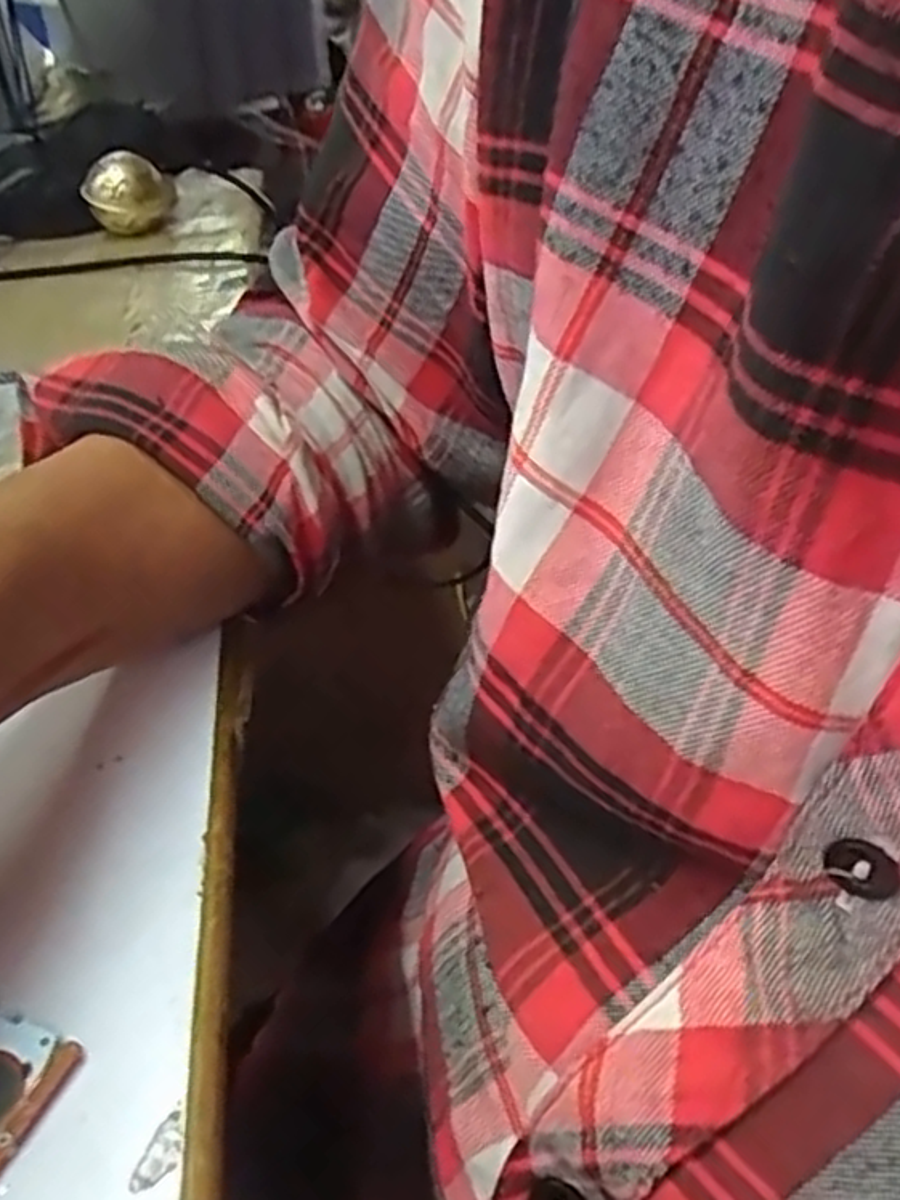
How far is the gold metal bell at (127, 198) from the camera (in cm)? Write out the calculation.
Edge pixels: (79, 191), (176, 191)
True size ≈ 7.1 cm
Size in the image = 176 - 79 = 97 px
Focal length ≈ 990 px
Distance = focal length * true size / size in the image = 990 * 7.1 / 97 = 72.5 cm
